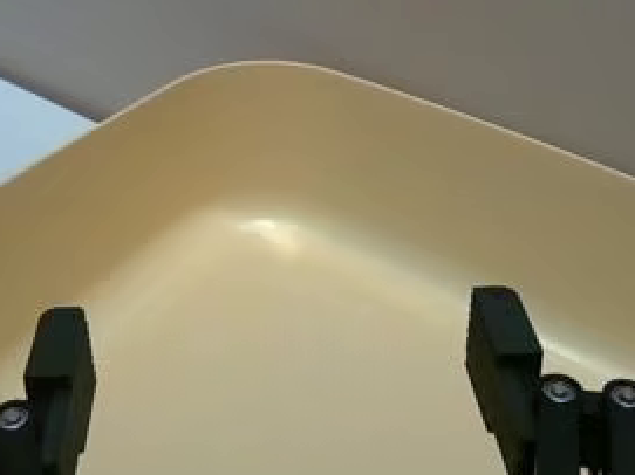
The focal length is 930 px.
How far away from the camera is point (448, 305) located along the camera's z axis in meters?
0.382

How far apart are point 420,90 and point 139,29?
0.498ft

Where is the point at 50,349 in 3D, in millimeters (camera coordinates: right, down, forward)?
(-48, 20, 165)

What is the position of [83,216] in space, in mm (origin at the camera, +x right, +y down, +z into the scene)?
(-90, -8, 349)

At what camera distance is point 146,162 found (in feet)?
1.204

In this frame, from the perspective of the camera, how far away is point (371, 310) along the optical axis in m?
0.382

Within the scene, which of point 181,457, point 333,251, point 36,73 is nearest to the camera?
point 181,457

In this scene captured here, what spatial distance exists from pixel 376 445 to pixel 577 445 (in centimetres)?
19.1

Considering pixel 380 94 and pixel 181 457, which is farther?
pixel 380 94

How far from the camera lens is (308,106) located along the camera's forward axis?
15.04 inches

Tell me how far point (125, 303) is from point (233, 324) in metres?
0.044

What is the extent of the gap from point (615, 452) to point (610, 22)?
0.191 meters

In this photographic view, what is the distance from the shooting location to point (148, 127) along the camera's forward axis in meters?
0.361

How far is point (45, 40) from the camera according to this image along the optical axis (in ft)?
1.577

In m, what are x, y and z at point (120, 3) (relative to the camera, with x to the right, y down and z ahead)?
(-0.095, -0.113, 0.432)

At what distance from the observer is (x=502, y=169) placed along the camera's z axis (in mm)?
349

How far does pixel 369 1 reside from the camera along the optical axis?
1.151 feet

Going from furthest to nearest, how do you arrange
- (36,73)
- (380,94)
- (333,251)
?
(36,73) > (333,251) > (380,94)

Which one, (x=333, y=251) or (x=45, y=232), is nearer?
(x=45, y=232)

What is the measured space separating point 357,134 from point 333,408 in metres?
0.109

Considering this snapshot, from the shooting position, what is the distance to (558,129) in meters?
0.338

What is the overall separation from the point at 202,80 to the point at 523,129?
12.8cm
